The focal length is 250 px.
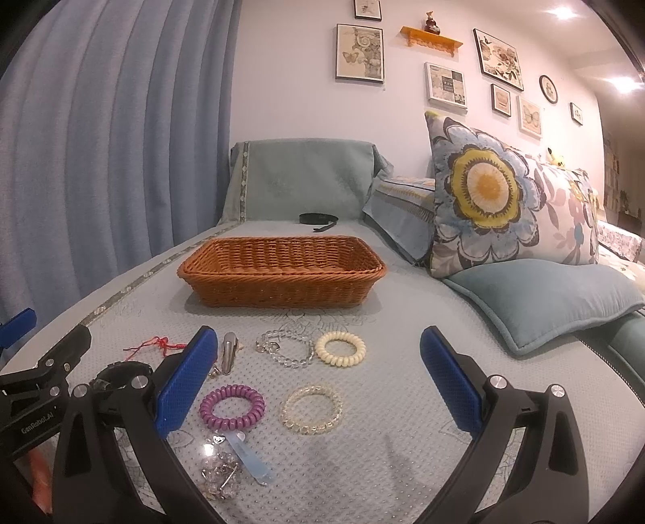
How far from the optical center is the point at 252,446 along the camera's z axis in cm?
14.4

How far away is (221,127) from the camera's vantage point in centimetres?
121.6

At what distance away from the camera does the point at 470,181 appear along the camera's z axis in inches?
16.50

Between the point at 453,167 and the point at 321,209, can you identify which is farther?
the point at 321,209

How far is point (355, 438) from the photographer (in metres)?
0.15

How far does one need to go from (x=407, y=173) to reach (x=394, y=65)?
0.75 m

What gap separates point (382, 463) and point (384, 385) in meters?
0.09

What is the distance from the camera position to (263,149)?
4.063ft

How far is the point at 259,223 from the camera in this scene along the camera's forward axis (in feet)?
3.73

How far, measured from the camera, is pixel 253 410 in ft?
0.55

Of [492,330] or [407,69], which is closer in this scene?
[492,330]

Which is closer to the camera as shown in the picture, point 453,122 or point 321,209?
point 453,122

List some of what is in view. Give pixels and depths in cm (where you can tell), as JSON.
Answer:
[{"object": "flowered cushion", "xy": [496, 202], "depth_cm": 40.4}, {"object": "silver hair clip", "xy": [229, 357], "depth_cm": 23.4}, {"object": "teal cushion", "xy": [544, 302]}, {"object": "pale bead bracelet", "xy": [313, 409]}, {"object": "blue clip", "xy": [249, 458], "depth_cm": 12.9}, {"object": "clear bead bracelet", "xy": [286, 349]}]

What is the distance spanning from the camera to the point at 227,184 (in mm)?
1299

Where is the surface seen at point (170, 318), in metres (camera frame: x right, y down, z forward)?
(-0.215, 0.080, 0.300)

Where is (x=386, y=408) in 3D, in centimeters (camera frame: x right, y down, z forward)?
(5.7, 12.8, 18.4)

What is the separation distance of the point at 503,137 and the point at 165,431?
211.2cm

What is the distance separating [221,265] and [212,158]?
1004 mm
